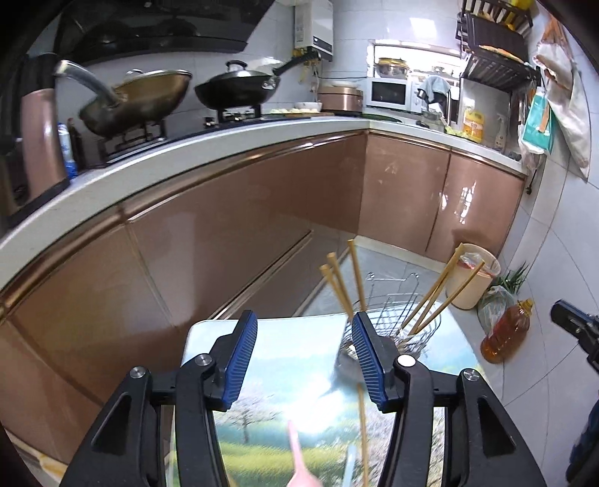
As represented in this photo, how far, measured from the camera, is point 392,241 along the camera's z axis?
132.8 cm

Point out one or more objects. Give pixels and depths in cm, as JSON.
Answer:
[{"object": "loose chopstick", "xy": [362, 431], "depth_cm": 27.6}]

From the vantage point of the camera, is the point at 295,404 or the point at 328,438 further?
the point at 295,404

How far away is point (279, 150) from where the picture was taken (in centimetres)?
52.4

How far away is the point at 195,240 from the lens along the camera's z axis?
40.1cm

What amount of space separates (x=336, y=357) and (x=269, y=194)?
399 millimetres

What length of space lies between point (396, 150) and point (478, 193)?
48.6cm

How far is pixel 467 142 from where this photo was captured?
31.37 inches

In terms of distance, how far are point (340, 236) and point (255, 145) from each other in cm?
77.4

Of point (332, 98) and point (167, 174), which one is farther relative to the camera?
point (332, 98)

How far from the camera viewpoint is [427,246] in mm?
1206

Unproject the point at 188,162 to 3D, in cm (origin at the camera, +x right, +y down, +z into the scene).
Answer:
(-18.7, -15.1, 32.2)

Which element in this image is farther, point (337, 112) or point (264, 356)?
point (337, 112)

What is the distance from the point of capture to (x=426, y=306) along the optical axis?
0.316 metres

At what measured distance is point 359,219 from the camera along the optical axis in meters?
1.371

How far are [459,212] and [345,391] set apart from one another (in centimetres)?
109.9

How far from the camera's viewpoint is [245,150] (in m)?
0.420

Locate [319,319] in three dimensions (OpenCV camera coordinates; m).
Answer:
(0.033, 0.134, 0.466)
